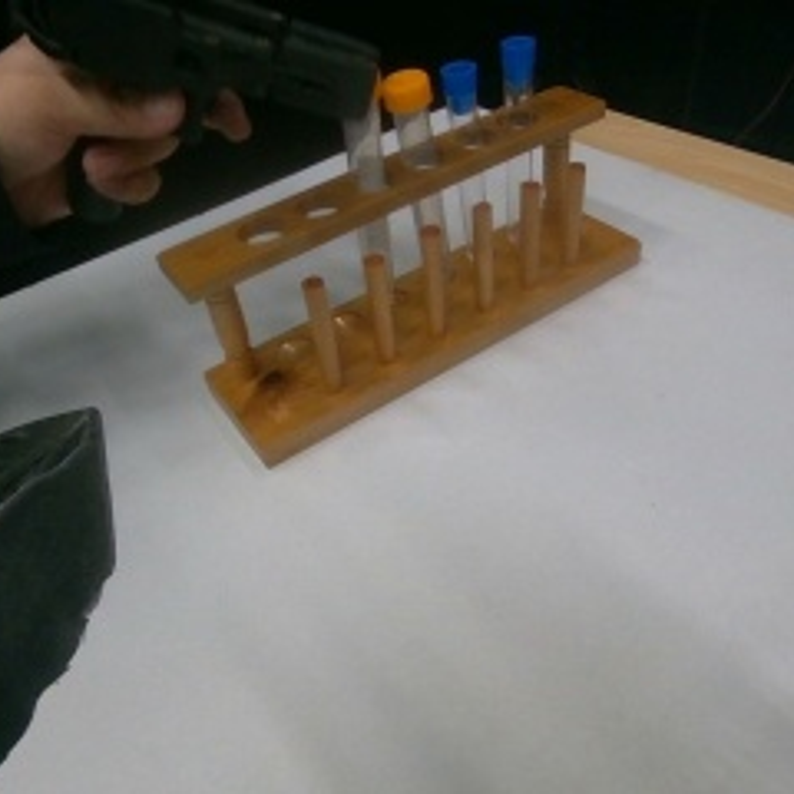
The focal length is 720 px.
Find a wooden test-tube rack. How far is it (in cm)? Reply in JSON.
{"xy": [296, 385], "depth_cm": 34.4}
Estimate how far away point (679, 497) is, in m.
0.287
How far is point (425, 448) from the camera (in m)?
0.324
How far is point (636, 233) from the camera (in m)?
0.428
